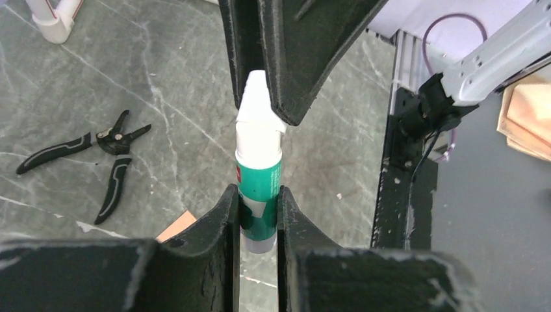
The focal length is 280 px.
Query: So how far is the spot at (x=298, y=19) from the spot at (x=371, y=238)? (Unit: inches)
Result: 18.1
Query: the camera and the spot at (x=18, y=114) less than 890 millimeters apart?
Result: Yes
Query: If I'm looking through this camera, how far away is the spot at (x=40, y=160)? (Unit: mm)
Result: 379
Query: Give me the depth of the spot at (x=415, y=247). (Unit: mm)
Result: 494
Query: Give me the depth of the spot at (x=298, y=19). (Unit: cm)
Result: 9.9
